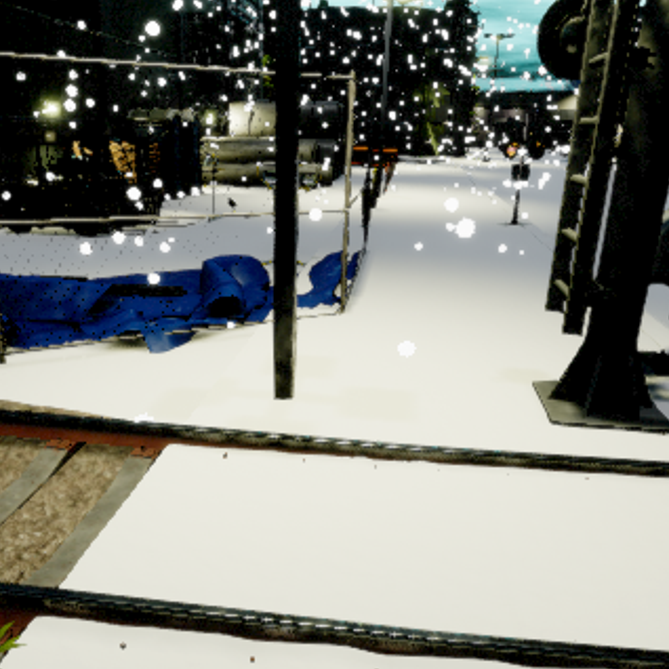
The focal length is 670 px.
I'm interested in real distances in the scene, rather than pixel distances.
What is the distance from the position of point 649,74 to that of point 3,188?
52.3 feet

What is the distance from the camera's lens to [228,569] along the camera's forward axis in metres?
3.81

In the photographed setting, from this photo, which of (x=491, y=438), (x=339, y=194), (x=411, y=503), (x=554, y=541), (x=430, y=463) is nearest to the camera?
(x=554, y=541)

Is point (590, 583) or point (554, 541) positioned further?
point (554, 541)

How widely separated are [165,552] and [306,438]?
1602 mm

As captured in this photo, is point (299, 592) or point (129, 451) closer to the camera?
point (299, 592)

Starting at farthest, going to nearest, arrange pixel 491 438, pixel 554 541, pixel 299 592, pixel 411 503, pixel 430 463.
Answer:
pixel 491 438 > pixel 430 463 > pixel 411 503 > pixel 554 541 > pixel 299 592

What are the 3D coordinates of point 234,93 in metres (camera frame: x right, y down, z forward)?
(-5.77, -13.52, 39.31)

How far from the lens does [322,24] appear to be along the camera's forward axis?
6187cm

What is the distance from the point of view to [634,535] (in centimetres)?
433

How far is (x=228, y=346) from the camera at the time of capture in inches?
329

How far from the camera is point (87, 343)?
772cm

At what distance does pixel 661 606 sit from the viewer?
12.0ft

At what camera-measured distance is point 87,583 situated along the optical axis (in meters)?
3.62

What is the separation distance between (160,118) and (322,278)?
48.4ft

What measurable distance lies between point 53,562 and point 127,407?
2.54 m

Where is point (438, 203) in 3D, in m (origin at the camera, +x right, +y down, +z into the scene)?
(3.63, -4.55, 24.38)

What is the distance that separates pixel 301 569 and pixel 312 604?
1.01 ft

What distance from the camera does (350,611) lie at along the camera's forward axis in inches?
138

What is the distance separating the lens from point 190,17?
102ft

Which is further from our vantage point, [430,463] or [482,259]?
[482,259]

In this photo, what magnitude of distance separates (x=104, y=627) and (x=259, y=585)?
0.85m

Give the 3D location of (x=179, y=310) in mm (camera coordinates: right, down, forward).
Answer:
(-2213, -310, 9546)
